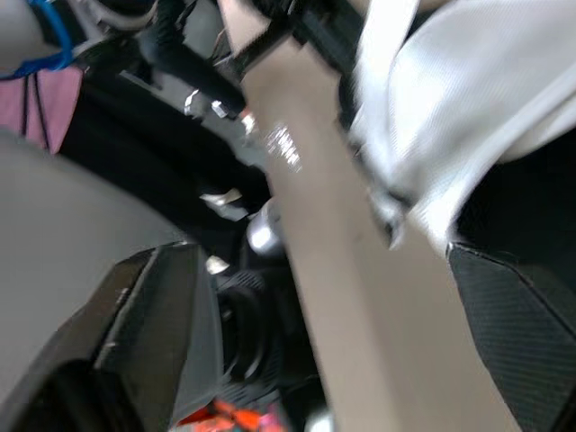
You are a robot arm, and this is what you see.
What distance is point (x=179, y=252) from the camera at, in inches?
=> ~3.5 inches
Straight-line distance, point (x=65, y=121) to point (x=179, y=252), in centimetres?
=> ~61.1 centimetres
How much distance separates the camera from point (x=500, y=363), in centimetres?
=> ~7.6 centimetres
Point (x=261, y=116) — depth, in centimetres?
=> ~30.1 centimetres
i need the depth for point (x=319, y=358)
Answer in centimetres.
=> ~19.8 centimetres
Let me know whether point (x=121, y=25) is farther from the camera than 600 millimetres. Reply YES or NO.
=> NO
